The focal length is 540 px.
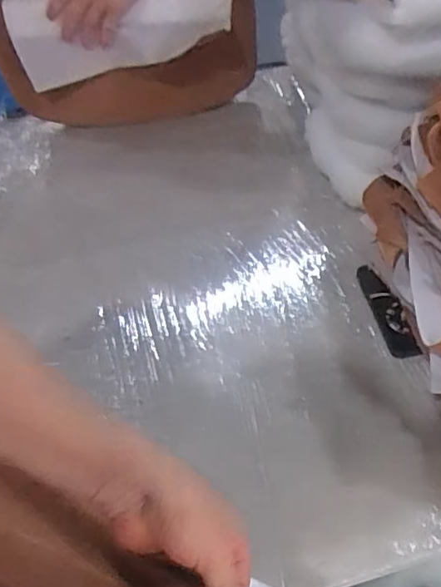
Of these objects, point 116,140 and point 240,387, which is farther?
point 116,140

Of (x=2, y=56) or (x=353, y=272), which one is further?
(x=2, y=56)

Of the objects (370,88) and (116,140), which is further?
(116,140)

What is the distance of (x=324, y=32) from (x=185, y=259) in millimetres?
378

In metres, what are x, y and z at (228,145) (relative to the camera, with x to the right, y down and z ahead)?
(0.021, -0.260, 1.050)

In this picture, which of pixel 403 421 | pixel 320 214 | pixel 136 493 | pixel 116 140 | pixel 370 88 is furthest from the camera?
pixel 116 140

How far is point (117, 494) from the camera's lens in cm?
35.5

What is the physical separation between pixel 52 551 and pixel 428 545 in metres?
0.387

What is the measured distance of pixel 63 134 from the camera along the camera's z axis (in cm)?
110.7

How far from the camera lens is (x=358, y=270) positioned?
78.5cm

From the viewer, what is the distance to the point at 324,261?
2.701ft

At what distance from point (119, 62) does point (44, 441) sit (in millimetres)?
809

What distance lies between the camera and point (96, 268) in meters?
0.864

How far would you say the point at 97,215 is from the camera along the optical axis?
0.956m

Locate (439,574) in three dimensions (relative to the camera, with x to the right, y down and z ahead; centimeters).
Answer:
(35.5, 45.4, 78.9)

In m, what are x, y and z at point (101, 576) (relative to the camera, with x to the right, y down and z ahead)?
(-0.090, 0.216, 0.397)

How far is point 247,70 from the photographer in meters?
1.085

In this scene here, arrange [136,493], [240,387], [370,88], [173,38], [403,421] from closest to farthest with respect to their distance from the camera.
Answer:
[136,493] → [403,421] → [240,387] → [370,88] → [173,38]

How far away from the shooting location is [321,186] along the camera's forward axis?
92.3 centimetres

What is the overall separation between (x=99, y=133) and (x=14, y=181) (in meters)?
0.184

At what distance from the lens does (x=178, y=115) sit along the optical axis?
1103 millimetres

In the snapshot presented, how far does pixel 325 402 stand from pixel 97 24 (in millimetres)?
719

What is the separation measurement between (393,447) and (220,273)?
37.3cm
